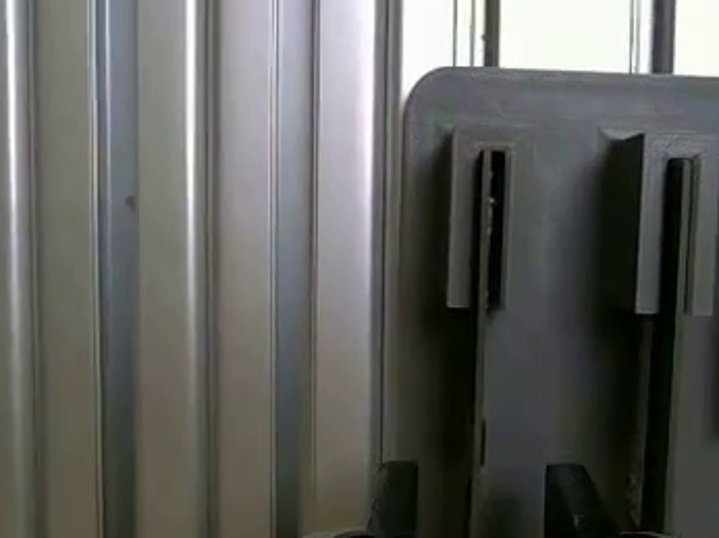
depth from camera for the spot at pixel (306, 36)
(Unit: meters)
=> 0.189
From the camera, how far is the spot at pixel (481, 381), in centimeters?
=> 17.1
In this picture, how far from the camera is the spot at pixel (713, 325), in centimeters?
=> 17.6
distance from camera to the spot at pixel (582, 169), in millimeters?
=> 177
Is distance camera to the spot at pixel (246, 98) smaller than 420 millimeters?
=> Yes.
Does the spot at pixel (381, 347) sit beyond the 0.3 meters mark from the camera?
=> No.
